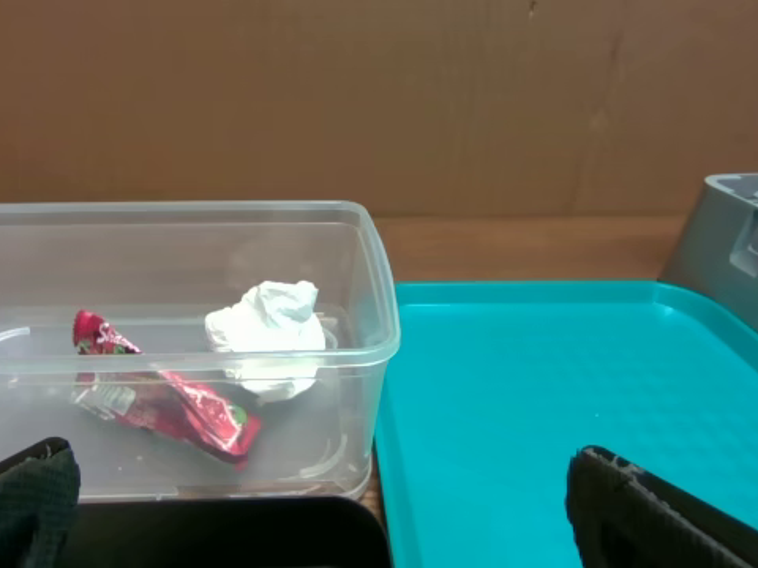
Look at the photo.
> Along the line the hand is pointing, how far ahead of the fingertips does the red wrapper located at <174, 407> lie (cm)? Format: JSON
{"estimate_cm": 11.9}
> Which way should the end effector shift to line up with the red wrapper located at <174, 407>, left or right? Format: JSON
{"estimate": "left"}
